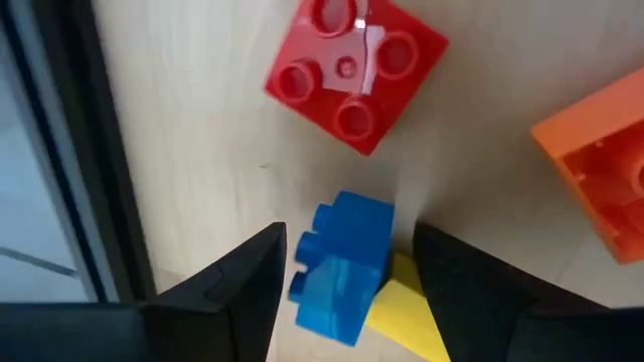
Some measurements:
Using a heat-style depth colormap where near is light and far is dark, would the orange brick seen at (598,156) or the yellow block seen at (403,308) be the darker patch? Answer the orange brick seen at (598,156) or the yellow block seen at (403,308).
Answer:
the yellow block
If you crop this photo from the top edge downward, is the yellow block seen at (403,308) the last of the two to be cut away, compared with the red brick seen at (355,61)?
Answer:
yes
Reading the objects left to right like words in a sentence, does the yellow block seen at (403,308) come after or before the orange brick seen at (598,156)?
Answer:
before
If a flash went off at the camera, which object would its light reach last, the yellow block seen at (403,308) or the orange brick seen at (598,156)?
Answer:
the yellow block
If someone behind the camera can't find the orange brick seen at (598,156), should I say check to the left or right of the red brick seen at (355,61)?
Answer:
right
